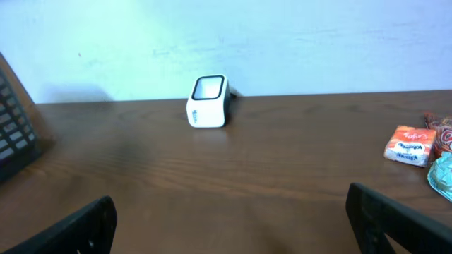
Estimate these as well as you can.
Tool tip moves 9 inches along its heading. Still short of the white barcode scanner afterwards?
1) Yes 2) No
Answer: 1) Yes
Please estimate the fingertips' distance from the orange packet at (408,147).
1) 36.9 inches 2) 14.8 inches 3) 23.4 inches 4) 9.3 inches
Answer: 2) 14.8 inches
Is the white barcode scanner left or right of the robot hand?
1) right 2) left
Answer: 2) left
